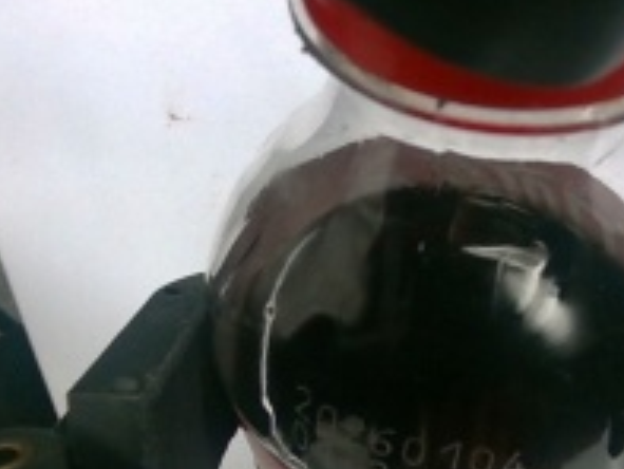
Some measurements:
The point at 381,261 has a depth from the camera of 2.8in.
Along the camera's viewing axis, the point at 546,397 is 2.8in out.
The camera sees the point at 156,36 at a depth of 12.9in.
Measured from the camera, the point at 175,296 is 3.8in away.
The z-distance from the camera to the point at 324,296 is 3.0in.
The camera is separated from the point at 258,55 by 12.3in.
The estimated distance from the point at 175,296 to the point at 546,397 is 2.0in.
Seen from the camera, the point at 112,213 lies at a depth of 10.6in.
